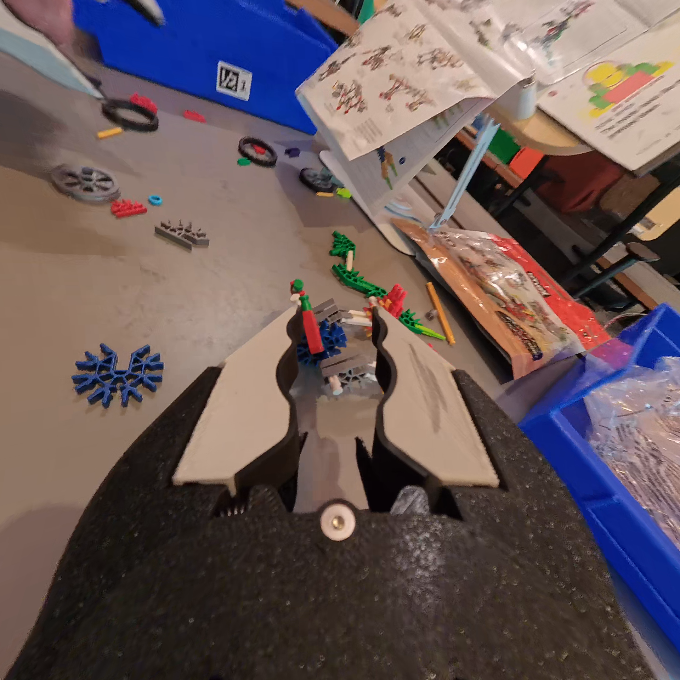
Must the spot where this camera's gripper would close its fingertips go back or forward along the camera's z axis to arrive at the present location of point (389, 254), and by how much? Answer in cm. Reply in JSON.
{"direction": "forward", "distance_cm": 19.3}

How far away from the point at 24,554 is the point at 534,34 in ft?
1.669

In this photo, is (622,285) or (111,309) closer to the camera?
(111,309)

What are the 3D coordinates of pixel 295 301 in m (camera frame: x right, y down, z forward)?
(-0.026, -0.023, 0.169)

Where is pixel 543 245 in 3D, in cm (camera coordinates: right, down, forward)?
(88.3, -40.9, 124.0)

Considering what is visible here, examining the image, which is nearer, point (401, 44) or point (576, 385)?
point (576, 385)

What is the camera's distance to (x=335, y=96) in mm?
270

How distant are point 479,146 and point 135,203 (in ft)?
1.125

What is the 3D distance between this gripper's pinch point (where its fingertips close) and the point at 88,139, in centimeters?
28.2

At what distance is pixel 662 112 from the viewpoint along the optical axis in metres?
0.225

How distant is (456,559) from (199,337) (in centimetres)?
18.1

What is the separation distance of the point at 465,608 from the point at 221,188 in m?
0.334

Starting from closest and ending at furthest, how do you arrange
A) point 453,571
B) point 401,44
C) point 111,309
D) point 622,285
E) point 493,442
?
point 453,571
point 493,442
point 111,309
point 401,44
point 622,285

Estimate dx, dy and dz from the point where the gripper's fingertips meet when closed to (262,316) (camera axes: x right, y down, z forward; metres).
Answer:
(-0.059, -0.003, 0.063)

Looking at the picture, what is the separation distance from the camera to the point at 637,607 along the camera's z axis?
0.204m

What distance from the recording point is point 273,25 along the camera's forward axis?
13.00 inches

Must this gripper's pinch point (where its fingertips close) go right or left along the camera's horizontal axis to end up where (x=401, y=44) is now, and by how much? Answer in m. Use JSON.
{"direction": "right", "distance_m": 0.057}

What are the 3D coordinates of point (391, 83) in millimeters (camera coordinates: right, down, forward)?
(46, -231, 257)

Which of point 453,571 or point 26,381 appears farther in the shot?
point 26,381

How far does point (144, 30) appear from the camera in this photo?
0.990 feet

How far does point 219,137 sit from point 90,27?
0.144 metres

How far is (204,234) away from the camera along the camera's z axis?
0.760 feet

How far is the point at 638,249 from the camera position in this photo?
1119 millimetres

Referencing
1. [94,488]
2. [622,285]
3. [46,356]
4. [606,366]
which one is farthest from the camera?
[622,285]

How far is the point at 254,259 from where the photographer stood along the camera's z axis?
0.246 meters

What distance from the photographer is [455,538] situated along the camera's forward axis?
0.162 feet

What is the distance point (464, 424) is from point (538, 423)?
0.600 ft
